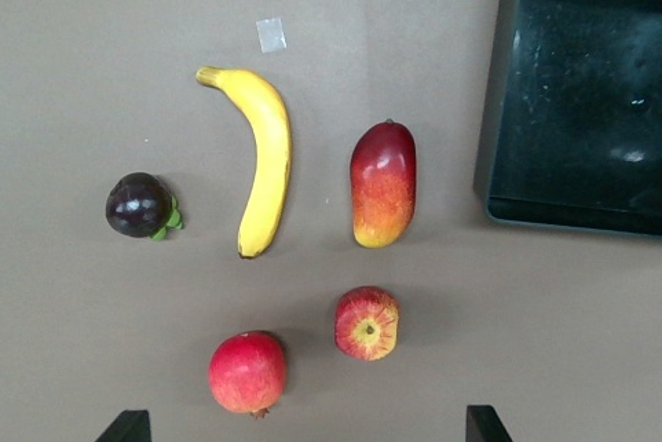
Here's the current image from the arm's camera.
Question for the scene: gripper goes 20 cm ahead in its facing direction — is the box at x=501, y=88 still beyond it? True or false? True.
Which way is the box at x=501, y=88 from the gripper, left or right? From what I can see, right.
